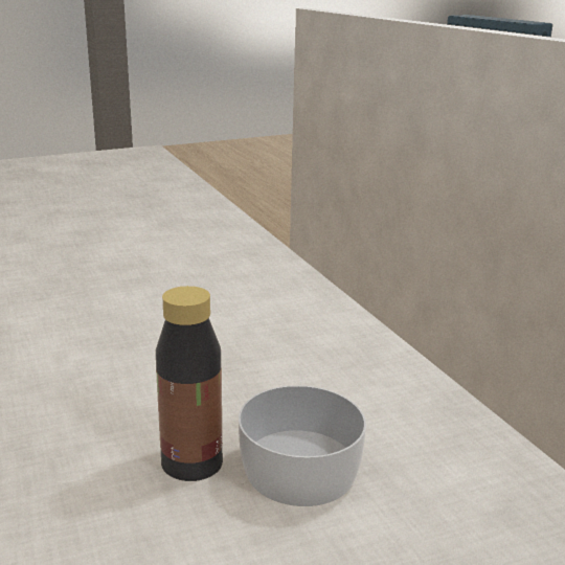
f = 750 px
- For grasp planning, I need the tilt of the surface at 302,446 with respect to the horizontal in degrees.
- 0 deg
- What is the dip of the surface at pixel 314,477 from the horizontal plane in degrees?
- 87 deg
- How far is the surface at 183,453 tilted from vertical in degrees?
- 0 deg
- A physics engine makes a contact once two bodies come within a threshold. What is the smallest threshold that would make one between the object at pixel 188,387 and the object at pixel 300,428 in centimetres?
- 1 cm
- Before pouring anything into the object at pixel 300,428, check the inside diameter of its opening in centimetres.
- 8 cm
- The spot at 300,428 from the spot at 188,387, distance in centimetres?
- 11 cm
